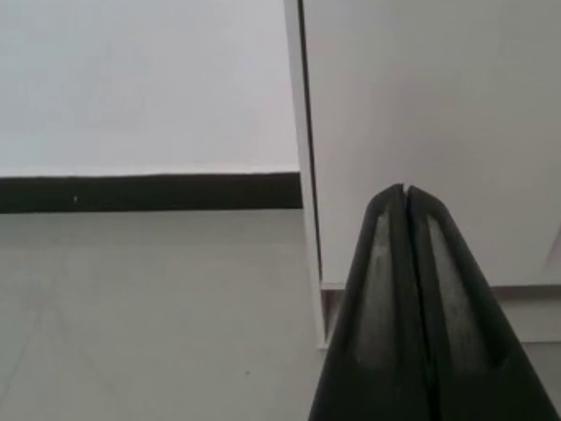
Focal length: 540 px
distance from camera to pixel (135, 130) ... 0.76 meters
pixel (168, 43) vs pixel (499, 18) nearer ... pixel (499, 18)
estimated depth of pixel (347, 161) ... 0.43 meters
